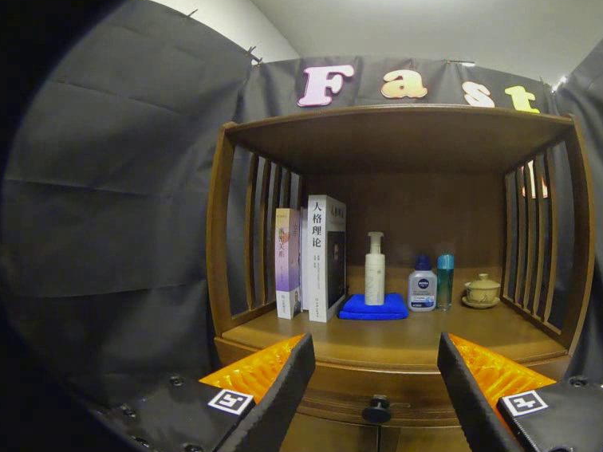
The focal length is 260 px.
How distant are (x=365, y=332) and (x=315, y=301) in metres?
0.116

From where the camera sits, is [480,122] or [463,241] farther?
[463,241]

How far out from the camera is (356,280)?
63.0 cm

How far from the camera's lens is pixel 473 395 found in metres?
0.062

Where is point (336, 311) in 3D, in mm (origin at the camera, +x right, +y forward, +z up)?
(65, 510, -201)

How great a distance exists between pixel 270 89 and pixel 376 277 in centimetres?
134.7

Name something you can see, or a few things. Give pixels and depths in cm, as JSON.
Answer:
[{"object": "wooden cabinet", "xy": [396, 272], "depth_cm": 59.6}, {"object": "drawer knob", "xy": [378, 410], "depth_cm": 24.6}]

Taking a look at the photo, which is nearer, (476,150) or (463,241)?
(476,150)

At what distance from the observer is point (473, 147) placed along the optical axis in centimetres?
37.7

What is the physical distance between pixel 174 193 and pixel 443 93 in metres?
1.423

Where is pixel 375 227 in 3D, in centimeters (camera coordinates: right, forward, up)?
(18.1, 62.7, -0.4)

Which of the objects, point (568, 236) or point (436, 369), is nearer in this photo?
point (436, 369)

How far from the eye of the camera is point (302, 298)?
526 millimetres

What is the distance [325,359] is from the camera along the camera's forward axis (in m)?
0.316

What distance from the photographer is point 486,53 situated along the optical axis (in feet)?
4.233

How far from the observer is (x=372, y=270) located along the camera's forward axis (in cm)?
52.3

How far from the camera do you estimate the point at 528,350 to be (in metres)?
0.219

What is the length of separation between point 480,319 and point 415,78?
57.76 inches
